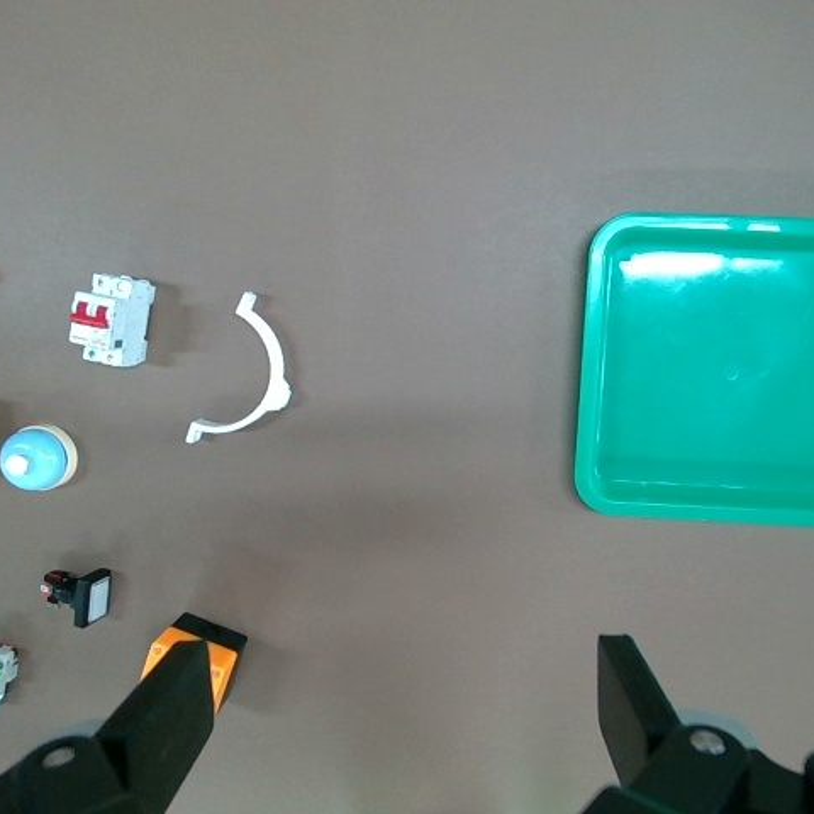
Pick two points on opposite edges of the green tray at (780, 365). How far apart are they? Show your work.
Actual size ≈ 26.3 cm
Edges: (773, 523), (789, 219)
Apparent size = sqrt((789 - 773)^2 + (523 - 219)^2) = 304 px
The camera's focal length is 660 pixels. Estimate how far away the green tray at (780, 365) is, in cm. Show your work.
Distance from the camera = focal length * actual size / apparent size = 660 * 26.3 / 304 = 57.1 cm
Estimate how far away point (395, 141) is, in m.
0.58
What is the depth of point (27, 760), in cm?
10.4
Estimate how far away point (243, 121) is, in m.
0.59
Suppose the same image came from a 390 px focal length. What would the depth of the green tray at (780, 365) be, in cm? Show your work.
Distance from the camera = focal length * actual size / apparent size = 390 * 26.3 / 304 = 33.7 cm
